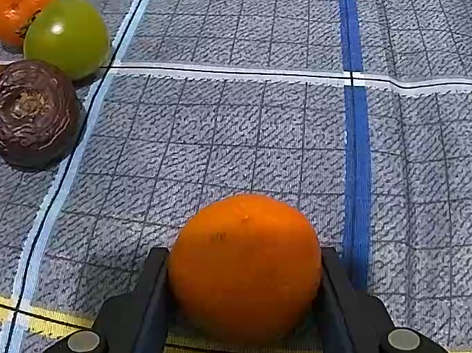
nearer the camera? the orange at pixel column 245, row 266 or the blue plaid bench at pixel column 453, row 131 The orange is nearer the lens.
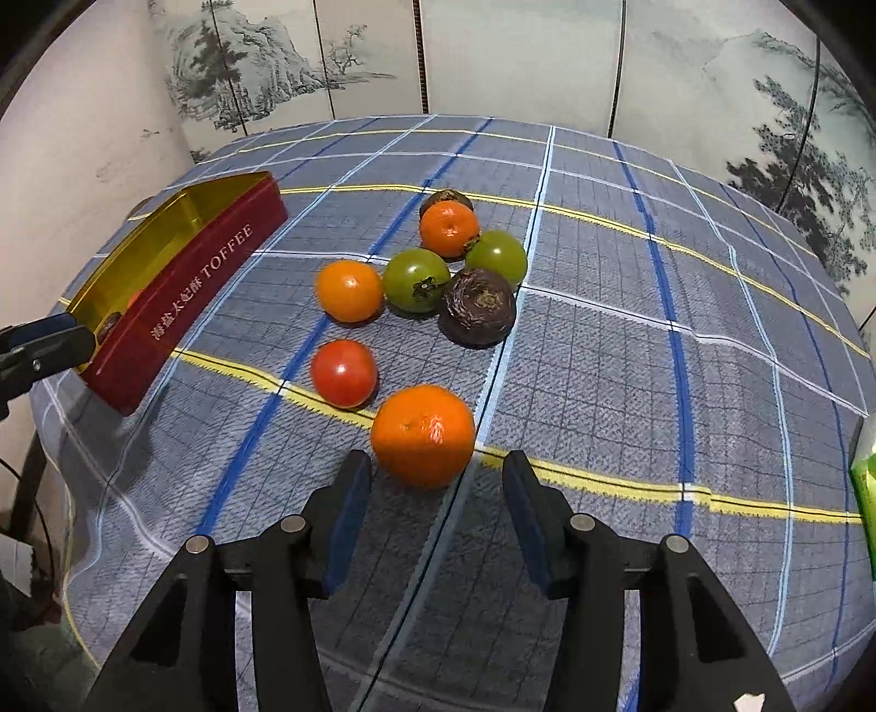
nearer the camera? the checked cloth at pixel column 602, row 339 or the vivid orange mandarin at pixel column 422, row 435 The vivid orange mandarin is nearer the lens.
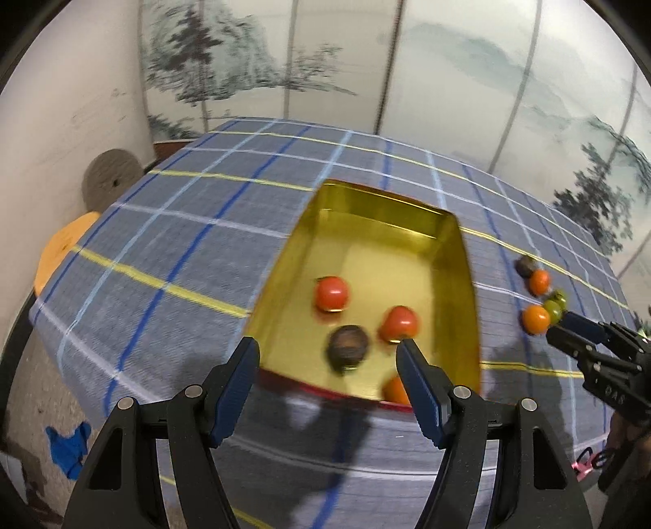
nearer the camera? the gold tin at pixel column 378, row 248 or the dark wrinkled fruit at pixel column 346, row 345 The dark wrinkled fruit is nearer the lens.
